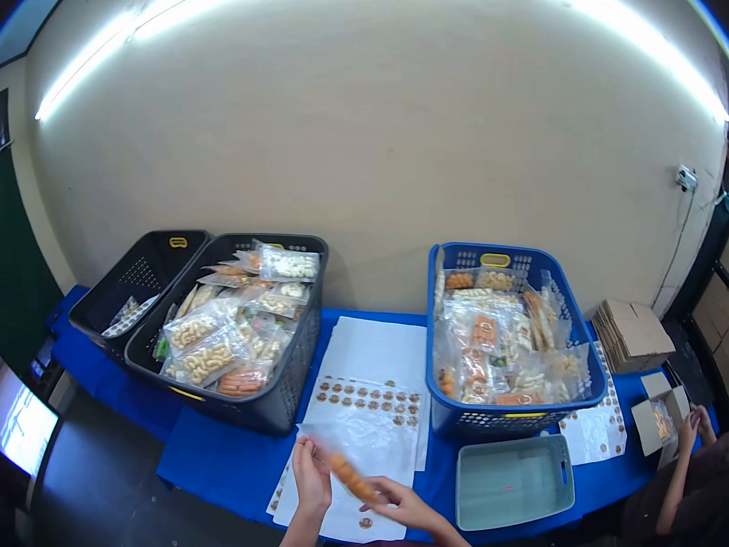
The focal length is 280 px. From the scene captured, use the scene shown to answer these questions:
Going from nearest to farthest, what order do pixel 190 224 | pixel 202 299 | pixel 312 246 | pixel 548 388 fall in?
pixel 548 388 < pixel 202 299 < pixel 312 246 < pixel 190 224

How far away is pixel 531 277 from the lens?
841 millimetres

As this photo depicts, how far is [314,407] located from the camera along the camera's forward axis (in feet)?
2.458

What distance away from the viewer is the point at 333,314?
3.435 feet

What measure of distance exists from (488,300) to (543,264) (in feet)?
0.799

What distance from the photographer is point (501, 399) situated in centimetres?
55.4

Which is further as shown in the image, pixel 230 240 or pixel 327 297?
pixel 327 297

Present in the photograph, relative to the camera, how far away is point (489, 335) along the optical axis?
647mm

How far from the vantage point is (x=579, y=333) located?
583 millimetres

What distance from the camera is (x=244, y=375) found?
509mm

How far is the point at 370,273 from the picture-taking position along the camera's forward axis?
96.6 cm

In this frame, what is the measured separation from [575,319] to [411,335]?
55.5cm

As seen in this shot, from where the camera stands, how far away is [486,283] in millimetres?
858

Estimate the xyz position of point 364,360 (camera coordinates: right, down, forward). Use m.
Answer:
(0.000, 0.282, 0.879)

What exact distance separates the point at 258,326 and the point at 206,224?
552 mm

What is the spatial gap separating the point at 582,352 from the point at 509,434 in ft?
0.918

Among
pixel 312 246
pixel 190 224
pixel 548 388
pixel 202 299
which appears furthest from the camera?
pixel 190 224

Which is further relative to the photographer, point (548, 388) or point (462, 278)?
point (462, 278)

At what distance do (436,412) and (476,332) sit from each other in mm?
228

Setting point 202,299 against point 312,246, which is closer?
point 202,299

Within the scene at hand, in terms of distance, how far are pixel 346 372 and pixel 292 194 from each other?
59.0cm

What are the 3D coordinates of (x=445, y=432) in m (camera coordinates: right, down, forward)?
(0.208, 0.402, 0.606)

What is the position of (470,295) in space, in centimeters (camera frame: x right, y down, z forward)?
(33.6, 6.7, 83.9)
